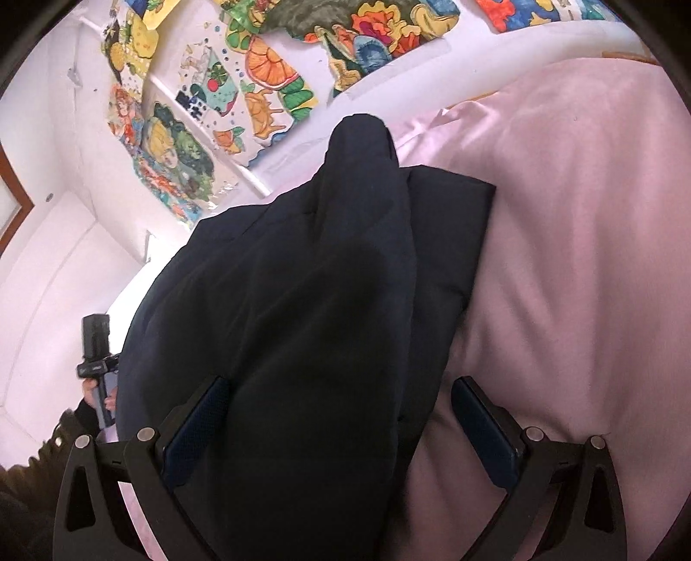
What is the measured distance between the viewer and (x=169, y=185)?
675 millimetres

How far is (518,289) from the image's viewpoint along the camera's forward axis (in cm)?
7.6

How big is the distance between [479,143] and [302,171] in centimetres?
39.2

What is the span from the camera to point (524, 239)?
0.080m

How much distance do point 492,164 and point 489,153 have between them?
1.4 cm

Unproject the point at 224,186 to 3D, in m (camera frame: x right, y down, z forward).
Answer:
(-0.302, -0.288, 0.592)

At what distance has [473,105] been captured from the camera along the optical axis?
0.183 m

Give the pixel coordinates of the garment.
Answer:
(311, 311)

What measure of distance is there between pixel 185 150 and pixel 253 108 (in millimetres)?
290

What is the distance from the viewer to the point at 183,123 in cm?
43.8

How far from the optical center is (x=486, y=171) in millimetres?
120

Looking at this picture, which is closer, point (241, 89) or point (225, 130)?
point (241, 89)

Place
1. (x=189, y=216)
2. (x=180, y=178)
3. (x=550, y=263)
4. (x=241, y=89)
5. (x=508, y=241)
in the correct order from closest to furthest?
(x=550, y=263)
(x=508, y=241)
(x=241, y=89)
(x=180, y=178)
(x=189, y=216)

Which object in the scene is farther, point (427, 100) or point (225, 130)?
point (225, 130)

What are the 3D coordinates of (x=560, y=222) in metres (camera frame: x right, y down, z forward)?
(0.074, -0.026, 0.065)

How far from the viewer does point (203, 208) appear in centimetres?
71.1

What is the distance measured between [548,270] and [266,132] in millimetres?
490

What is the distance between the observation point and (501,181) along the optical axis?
0.105 m
